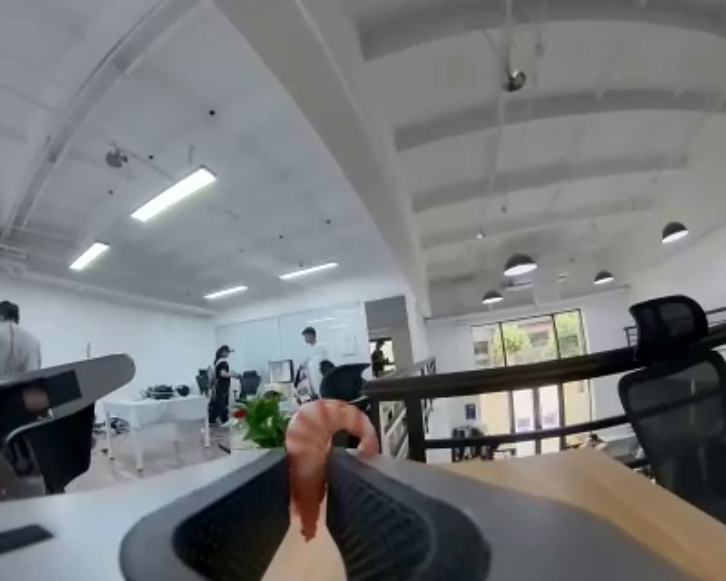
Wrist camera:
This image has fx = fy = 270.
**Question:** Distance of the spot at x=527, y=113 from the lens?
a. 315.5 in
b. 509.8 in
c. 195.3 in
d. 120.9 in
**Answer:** d

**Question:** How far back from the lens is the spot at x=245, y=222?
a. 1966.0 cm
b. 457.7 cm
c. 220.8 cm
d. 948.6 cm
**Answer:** b

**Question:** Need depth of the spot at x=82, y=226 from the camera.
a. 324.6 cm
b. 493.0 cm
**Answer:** a

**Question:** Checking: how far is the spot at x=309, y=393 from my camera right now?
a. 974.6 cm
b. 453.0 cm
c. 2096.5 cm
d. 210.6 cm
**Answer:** d

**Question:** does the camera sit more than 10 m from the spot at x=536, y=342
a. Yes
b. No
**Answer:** b

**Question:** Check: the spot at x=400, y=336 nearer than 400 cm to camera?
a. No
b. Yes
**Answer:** a

